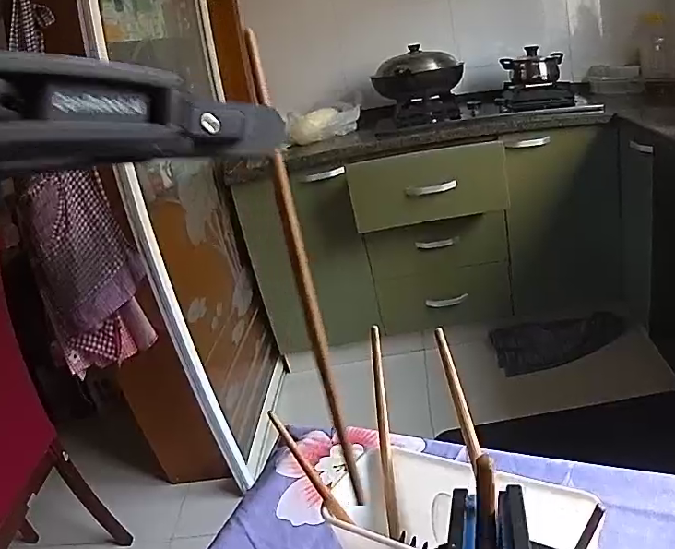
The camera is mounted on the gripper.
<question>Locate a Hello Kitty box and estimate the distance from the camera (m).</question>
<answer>Hello Kitty box not found</answer>
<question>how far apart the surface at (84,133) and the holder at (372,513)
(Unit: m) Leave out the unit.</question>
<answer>0.28</answer>
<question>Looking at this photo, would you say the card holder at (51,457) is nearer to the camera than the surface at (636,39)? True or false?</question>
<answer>Card holder not found</answer>
